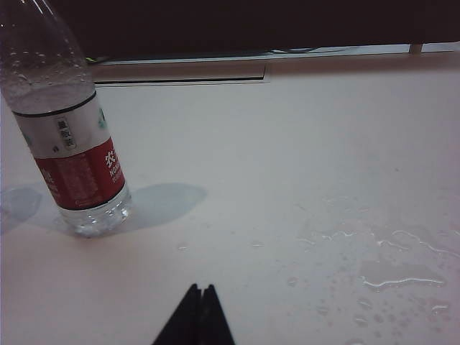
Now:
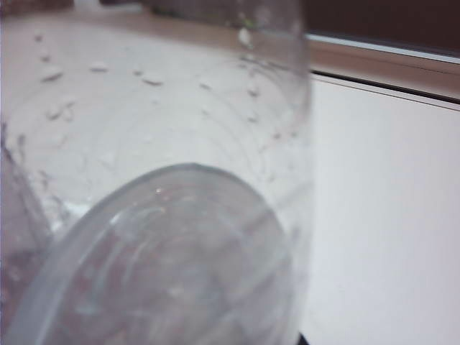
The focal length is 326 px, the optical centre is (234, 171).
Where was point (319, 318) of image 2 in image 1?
[146, 175]
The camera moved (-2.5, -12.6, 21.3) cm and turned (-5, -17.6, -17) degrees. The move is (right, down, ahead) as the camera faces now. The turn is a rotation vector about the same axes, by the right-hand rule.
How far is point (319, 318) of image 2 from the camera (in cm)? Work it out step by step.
In image 1: (146, 175)
Lens distortion: small
Without the rotation = (146, 175) rotated by (5, 17.6, 17) degrees = (253, 136)
Parallax in y = 136 - 318 = -182 px
Pixels from centre = 136 - 171 = -35 px
Depth = (focal length * move down - pixels from centre * move ahead) / parallax = (326 * (-12.6) - (-35) * 21.3) / (-182) = (-4107.6 - (-745.5)) / (-182) = -3362.1 / (-182) = 18.5 cm
